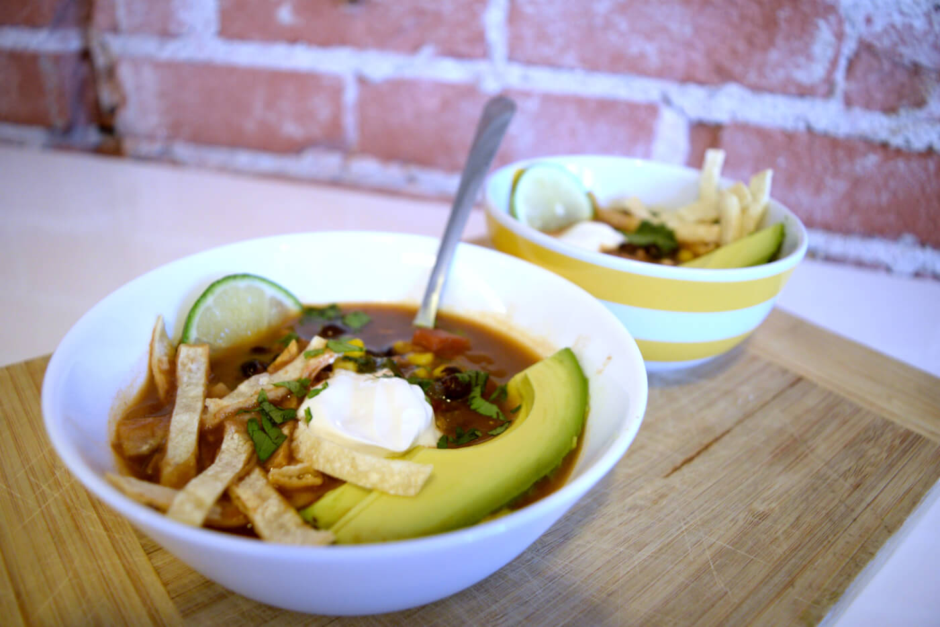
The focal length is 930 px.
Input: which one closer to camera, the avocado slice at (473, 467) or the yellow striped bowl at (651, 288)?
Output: The avocado slice
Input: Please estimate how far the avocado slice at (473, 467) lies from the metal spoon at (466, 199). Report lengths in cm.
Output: 15.6 cm
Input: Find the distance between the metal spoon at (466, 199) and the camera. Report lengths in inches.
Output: 15.5 in
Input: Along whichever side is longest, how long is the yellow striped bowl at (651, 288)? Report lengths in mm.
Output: 118 mm
